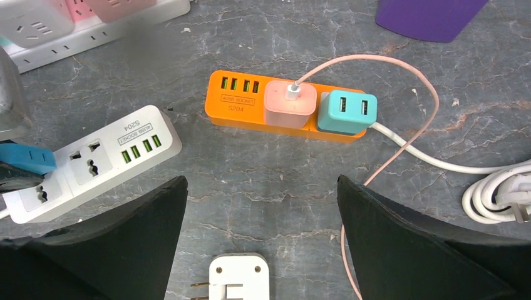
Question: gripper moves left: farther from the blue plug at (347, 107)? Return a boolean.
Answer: True

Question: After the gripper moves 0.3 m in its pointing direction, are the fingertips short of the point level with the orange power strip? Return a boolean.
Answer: False

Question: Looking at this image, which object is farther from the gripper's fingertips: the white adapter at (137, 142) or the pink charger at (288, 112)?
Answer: The white adapter

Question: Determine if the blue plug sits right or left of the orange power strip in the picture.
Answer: Right

